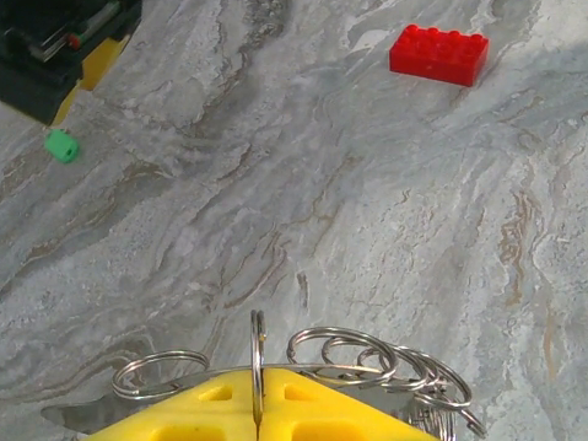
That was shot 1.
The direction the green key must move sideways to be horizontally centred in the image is right.
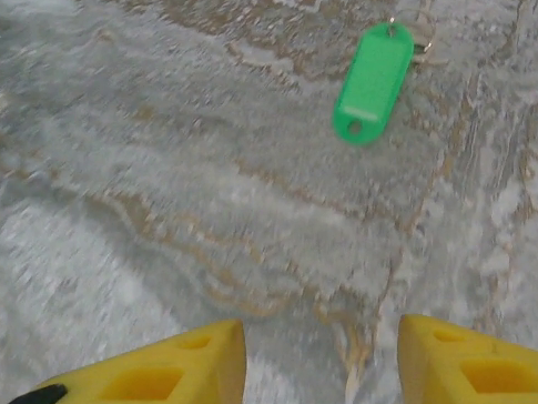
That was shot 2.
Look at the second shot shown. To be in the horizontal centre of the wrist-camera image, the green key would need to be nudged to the left.
